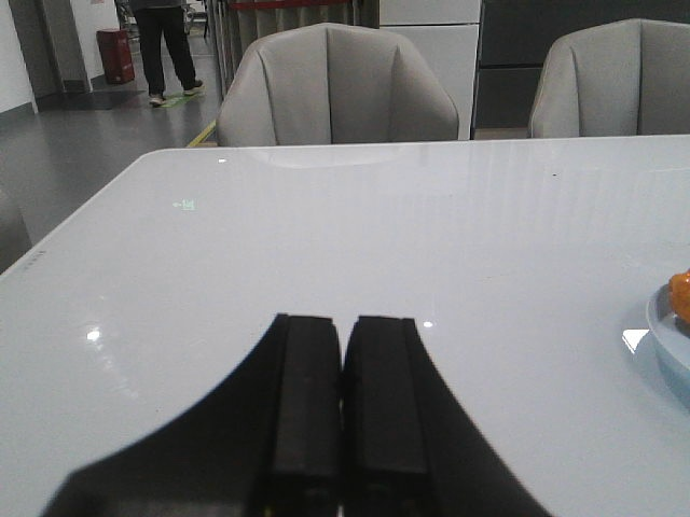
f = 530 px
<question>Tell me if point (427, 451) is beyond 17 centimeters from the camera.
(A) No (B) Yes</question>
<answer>A</answer>
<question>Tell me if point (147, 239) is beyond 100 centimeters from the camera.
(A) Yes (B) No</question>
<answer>B</answer>
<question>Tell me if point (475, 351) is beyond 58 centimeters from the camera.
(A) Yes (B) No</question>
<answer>B</answer>
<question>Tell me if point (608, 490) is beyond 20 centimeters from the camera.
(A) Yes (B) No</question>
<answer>A</answer>
